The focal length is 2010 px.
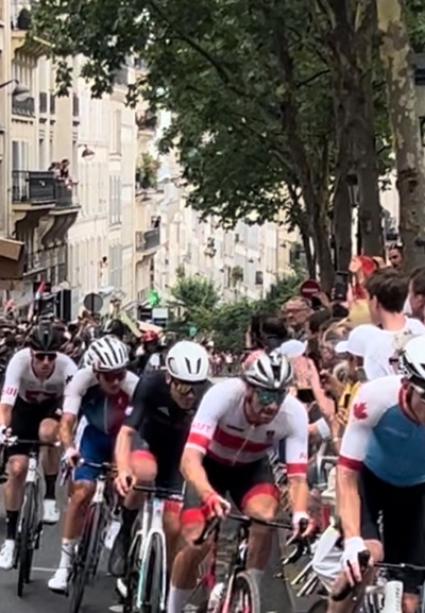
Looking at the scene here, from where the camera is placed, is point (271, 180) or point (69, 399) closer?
point (69, 399)

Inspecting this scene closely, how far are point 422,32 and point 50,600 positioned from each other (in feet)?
98.1

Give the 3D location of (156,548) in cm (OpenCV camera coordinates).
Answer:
(-31, 136, 1127)

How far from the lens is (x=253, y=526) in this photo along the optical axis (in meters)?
9.91

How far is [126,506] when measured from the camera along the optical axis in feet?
37.4

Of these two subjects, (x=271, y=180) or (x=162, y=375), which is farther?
(x=271, y=180)

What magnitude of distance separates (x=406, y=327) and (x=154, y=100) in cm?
3737

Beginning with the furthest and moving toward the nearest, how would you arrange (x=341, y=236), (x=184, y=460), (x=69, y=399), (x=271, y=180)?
(x=271, y=180) → (x=341, y=236) → (x=69, y=399) → (x=184, y=460)

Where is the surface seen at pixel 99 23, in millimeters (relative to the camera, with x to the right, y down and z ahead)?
(-2204, -5498, 39308)

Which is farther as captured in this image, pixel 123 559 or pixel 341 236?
pixel 341 236

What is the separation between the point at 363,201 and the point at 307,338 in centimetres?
1104

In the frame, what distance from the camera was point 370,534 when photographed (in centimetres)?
849

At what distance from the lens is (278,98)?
45061mm

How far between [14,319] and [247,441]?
31.5 m

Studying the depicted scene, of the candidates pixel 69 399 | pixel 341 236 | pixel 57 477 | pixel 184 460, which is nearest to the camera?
pixel 184 460

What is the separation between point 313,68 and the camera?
45.9m

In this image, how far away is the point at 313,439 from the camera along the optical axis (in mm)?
14772

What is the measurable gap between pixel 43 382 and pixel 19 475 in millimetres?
717

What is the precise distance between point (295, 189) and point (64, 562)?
51751mm

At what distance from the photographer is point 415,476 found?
845 centimetres

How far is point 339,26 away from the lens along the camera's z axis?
27.0 m

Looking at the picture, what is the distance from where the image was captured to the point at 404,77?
20412 mm

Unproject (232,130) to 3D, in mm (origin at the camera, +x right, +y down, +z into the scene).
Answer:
(495, -4490, 51552)
